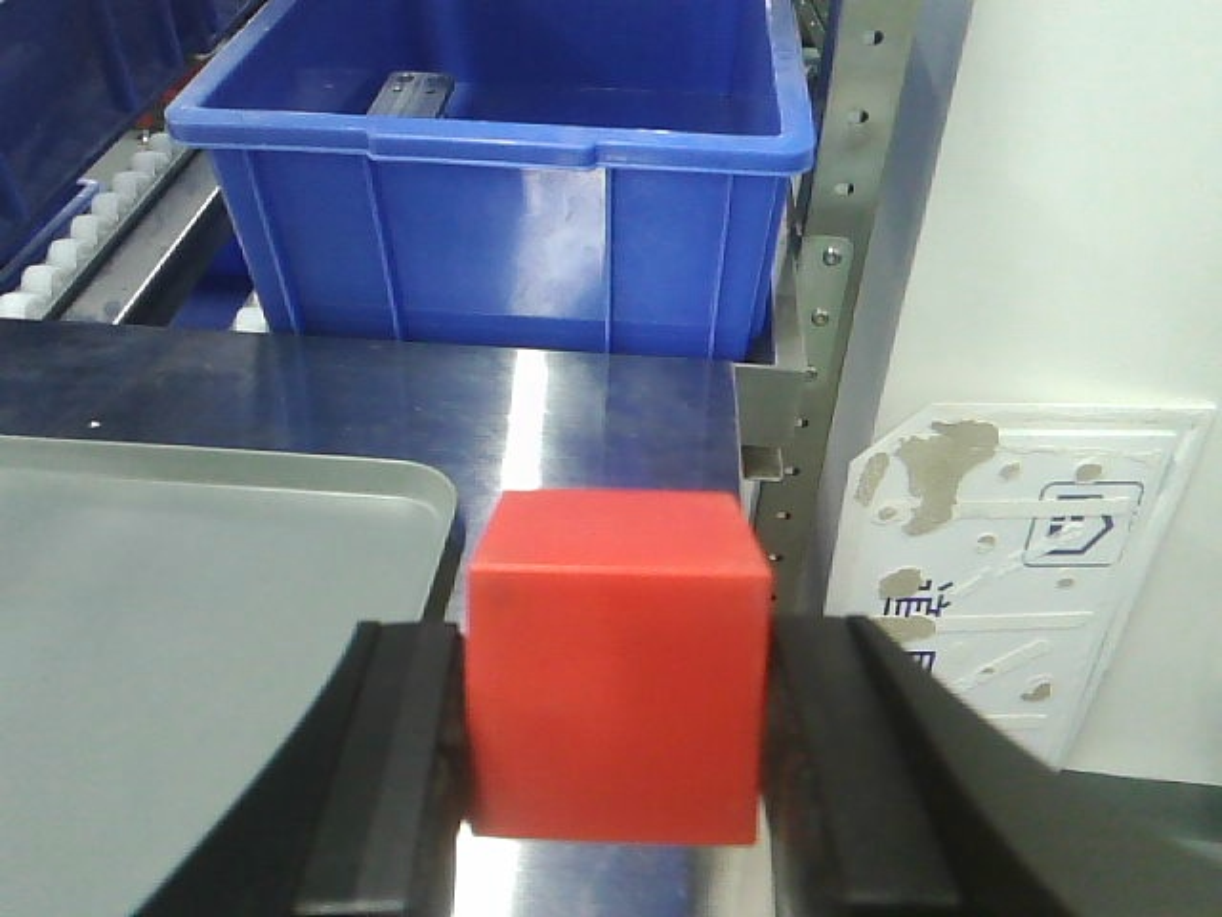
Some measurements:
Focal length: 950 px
I want to know how far the grey tray near (188, 587) is from the camera. Answer in a sentence. Judging by eye, the grey tray near (188, 587) is 398mm from the camera.
Give your best guess for how wide the red block near (617, 616) is. Answer in a sentence. A gripper closing on the red block near (617, 616) needs an opening of about 32mm.
What's the distance to the red block near (617, 616) from the camera position? Answer in a sentence. The red block near (617, 616) has a depth from the camera of 102mm.
